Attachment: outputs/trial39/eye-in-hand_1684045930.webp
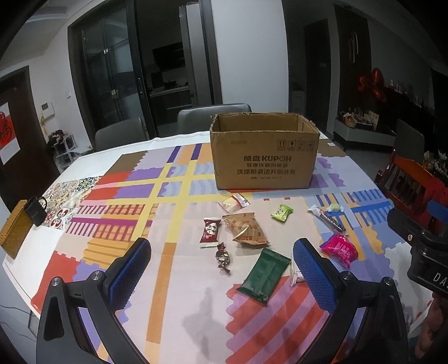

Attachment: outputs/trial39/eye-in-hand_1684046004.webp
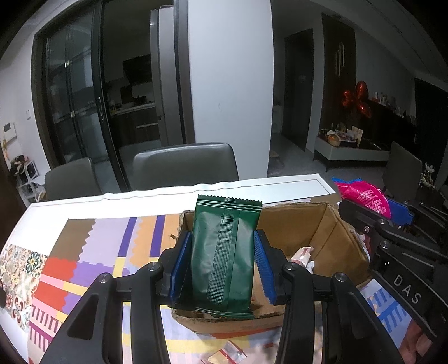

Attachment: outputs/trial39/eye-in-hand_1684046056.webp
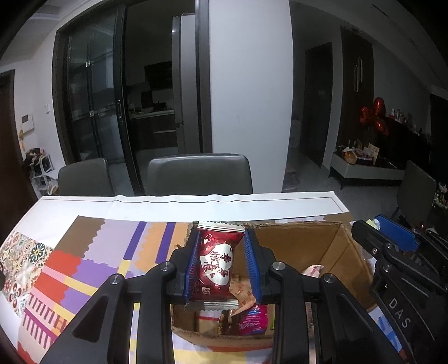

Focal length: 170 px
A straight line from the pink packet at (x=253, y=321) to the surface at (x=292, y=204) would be 39.3 cm long.
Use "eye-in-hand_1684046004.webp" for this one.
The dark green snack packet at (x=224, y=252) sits 11.0 cm from the camera.
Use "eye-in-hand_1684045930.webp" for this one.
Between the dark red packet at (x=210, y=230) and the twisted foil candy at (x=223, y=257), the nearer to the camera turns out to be the twisted foil candy.
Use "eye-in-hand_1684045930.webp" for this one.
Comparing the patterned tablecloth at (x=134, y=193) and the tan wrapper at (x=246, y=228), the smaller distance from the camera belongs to the tan wrapper.
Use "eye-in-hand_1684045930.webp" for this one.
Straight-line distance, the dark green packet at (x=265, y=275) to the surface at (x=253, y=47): 152.9 cm.
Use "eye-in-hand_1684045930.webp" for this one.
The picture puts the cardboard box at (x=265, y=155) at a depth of 34.9 cm.
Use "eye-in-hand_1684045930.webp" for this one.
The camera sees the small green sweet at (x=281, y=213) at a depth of 33.3 cm.
